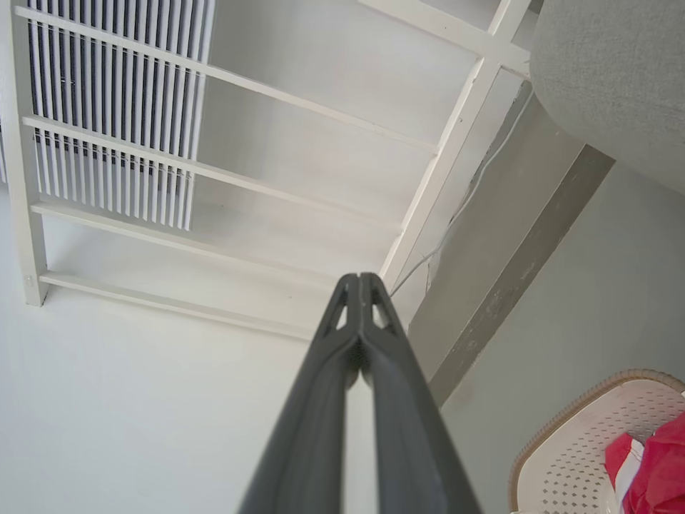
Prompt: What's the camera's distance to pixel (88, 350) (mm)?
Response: The depth is 862 mm.

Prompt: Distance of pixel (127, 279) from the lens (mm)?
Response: Maybe 917 mm.

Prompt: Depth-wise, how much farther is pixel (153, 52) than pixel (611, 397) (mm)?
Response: About 261 mm further away.

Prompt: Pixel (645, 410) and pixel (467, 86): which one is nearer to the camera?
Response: Pixel (645, 410) is the nearer one.

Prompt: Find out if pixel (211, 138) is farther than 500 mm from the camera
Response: Yes.

